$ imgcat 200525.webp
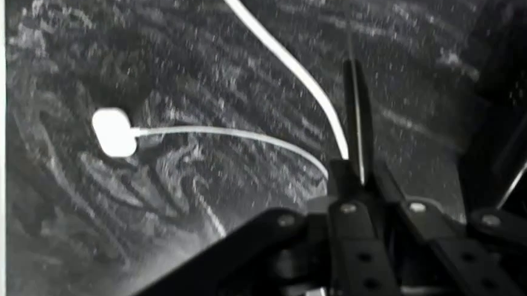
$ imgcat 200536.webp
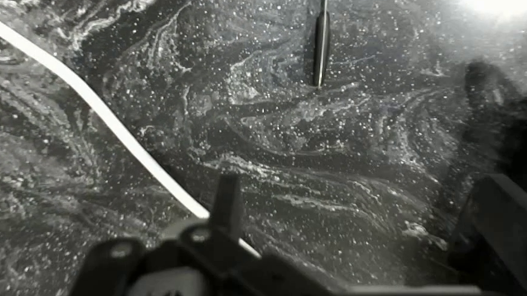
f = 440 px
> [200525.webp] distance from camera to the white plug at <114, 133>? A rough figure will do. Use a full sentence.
Looking through the camera, the white plug at <114, 133> is about 53 centimeters away.
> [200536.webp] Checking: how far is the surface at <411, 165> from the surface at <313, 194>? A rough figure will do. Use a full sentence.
The estimated distance from the surface at <313, 194> to the surface at <411, 165> is 8 centimeters.
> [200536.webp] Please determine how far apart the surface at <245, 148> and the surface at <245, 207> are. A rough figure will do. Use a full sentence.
Measured point to point, the surface at <245, 148> and the surface at <245, 207> are 5 centimeters apart.
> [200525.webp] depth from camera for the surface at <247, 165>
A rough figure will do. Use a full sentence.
Relative to the camera, the surface at <247, 165> sits at a depth of 51 centimeters.
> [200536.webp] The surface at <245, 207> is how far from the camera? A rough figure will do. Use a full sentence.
The camera sees the surface at <245, 207> at a depth of 36 centimeters.
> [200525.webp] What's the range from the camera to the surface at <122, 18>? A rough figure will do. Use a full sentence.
The estimated depth of the surface at <122, 18> from the camera is 46 centimeters.
